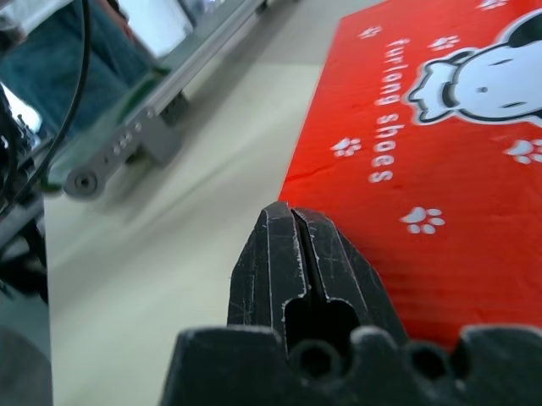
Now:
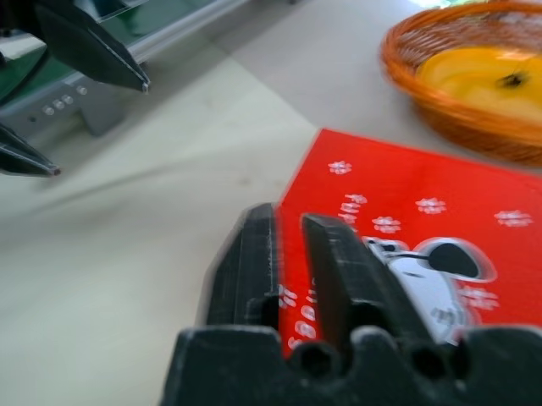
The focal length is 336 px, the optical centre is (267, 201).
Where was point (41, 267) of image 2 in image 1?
[143, 278]
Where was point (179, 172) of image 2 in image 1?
[238, 162]
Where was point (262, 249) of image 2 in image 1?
on the gripper
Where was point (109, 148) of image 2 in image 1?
[175, 171]
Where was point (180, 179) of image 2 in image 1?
[242, 167]
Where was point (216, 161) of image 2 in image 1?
[269, 140]
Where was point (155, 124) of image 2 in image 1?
[208, 138]
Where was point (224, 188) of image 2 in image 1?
[284, 155]
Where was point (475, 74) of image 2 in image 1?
out of view
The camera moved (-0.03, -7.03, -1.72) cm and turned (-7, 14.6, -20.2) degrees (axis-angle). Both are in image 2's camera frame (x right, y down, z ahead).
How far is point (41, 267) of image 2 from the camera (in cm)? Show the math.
Same point in image 1: (143, 278)
Lens distortion: small
Corrected for the turn = (143, 278) rotated by (7, -14.6, 20.2) degrees = (22, 175)
Shift in y = 175 - 267 = -92 px
Pixels from centre = 175 - 201 = -26 px
Depth = (focal length * move down - pixels from centre * move ahead) / shift = (336 * (-7.03) - (-26) * (-1.72)) / (-92) = (-2362.08 - 44.72) / (-92) = -2406.8 / (-92) = 26.2 cm
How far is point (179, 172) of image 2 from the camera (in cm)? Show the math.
Same point in image 1: (238, 162)
Lens distortion: small
Corrected for the turn = (238, 162) rotated by (7, -14.6, 20.2) degrees = (172, 93)
Shift in y = 93 - 172 = -79 px
Pixels from centre = 93 - 201 = -108 px
Depth = (focal length * move down - pixels from centre * move ahead) / shift = (336 * (-7.03) - (-108) * (-1.72)) / (-79) = (-2362.08 - 185.76) / (-79) = -2547.84 / (-79) = 32.3 cm
